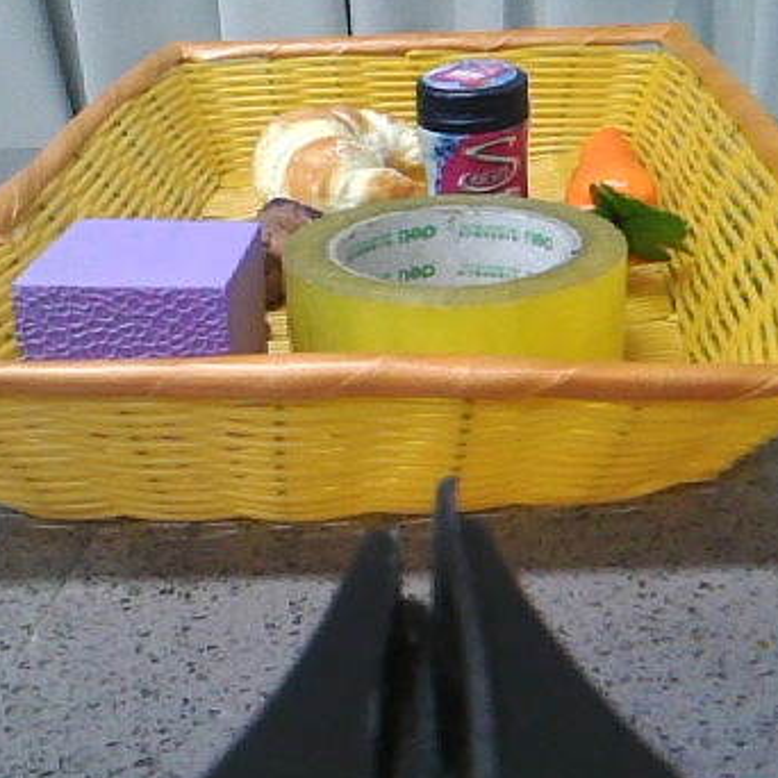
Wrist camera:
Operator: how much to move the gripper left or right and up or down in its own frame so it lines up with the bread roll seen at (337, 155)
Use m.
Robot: left 0.036 m, down 0.043 m
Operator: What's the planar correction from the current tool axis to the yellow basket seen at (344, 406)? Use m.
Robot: left 0.019 m, down 0.048 m
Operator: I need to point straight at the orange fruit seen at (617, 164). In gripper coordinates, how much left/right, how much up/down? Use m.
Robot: right 0.086 m, down 0.041 m
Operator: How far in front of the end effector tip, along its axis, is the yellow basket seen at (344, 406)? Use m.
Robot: 0.149 m
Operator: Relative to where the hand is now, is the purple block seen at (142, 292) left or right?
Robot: left
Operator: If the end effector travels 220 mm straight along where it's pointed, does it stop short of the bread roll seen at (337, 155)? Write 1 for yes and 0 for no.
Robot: 1
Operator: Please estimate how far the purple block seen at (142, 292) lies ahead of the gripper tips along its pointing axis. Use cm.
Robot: 19.4 cm
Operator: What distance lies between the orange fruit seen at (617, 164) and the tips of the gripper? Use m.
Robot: 0.386 m
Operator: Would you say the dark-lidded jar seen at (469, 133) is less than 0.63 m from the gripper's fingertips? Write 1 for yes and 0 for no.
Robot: 1
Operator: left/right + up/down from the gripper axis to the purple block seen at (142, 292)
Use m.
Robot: left 0.077 m, down 0.035 m
